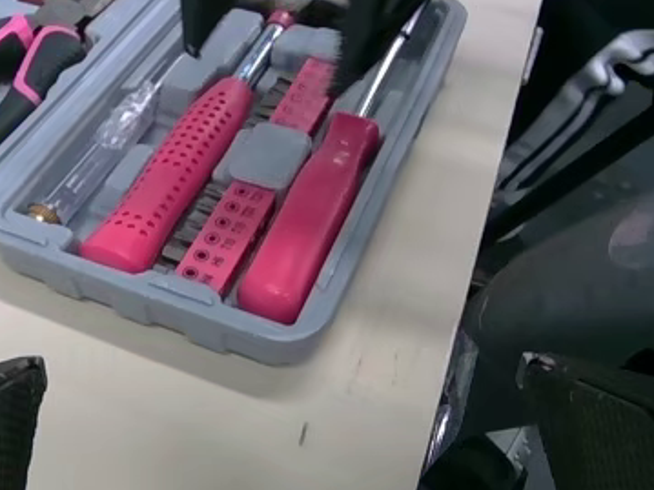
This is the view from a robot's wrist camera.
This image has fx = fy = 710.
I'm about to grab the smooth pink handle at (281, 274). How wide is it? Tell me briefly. Around 0.8 in, I'd say.
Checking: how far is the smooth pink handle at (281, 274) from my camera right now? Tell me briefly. 8.6 in, roughly.
